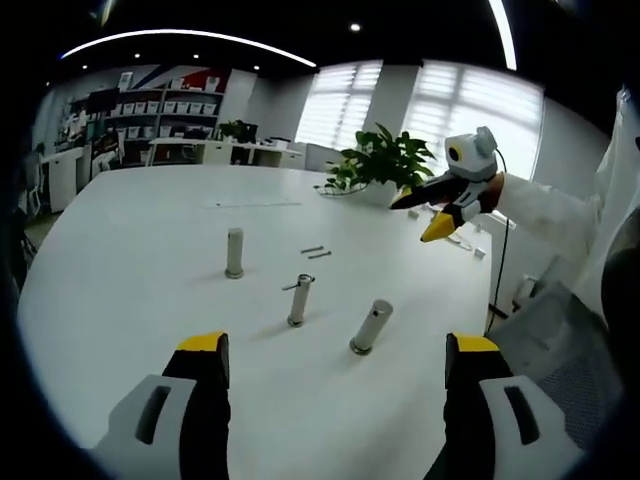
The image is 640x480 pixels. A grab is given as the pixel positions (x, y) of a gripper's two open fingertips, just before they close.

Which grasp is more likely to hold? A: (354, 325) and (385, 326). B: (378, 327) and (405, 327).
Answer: A

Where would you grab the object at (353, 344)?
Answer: [[348, 322], [392, 332]]

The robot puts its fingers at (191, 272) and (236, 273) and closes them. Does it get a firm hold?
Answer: No

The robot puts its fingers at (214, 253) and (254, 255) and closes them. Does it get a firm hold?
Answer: Yes

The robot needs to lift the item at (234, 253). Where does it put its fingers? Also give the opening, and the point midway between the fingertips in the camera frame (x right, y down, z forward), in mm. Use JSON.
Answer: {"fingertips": [[219, 251], [250, 253]], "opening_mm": 41, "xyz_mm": [-125, 11, 248]}

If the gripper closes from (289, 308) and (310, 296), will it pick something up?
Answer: Yes

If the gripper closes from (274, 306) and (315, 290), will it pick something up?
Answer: Yes

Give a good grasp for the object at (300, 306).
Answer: [[286, 285], [313, 318]]

